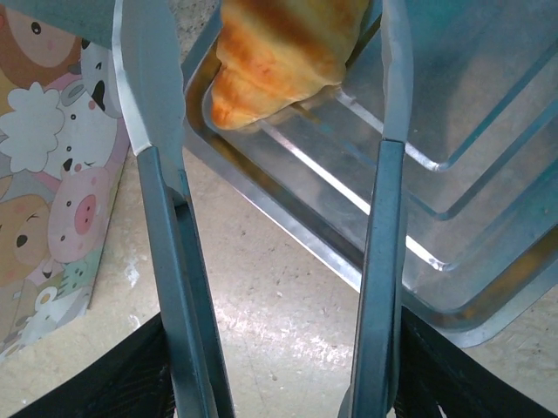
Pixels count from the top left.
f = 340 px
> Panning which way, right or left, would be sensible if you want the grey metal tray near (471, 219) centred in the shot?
right
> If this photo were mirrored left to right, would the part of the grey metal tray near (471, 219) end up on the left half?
yes
